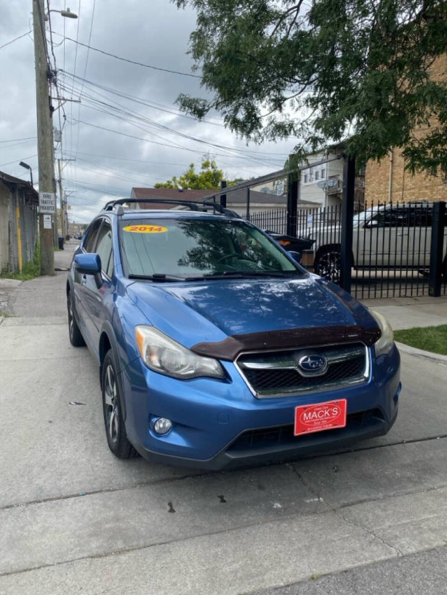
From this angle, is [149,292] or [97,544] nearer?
[97,544]

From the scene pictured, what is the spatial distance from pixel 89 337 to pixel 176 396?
7.56 ft

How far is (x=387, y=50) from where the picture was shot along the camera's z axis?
592 centimetres

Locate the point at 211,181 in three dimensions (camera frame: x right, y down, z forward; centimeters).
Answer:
(-115, -1130, 4813)

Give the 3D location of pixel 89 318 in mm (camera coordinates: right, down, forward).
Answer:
(-1251, 195, 4626)

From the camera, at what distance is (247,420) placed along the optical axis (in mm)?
2582

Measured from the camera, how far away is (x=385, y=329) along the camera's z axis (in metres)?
3.40

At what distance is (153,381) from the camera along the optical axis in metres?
2.72

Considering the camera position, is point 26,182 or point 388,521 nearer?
point 388,521

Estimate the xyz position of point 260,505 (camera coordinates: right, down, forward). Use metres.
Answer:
(0.22, 1.24, 2.95)

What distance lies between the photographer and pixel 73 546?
2571 mm

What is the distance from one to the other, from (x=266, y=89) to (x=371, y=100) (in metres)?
2.58

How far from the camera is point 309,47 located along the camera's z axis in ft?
20.7

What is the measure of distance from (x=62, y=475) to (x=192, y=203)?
10.9ft

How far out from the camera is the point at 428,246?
469 inches

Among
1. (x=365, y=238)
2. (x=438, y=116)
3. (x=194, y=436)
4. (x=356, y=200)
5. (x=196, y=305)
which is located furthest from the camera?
(x=356, y=200)

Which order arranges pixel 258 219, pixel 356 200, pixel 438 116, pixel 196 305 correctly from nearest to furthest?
pixel 196 305 < pixel 438 116 < pixel 258 219 < pixel 356 200

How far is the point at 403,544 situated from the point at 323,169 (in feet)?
115

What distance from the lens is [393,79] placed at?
215 inches

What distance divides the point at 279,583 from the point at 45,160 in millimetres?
15442

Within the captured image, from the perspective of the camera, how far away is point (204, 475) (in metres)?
3.29

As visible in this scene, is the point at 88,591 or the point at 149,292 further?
the point at 149,292

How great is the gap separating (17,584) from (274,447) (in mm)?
1394
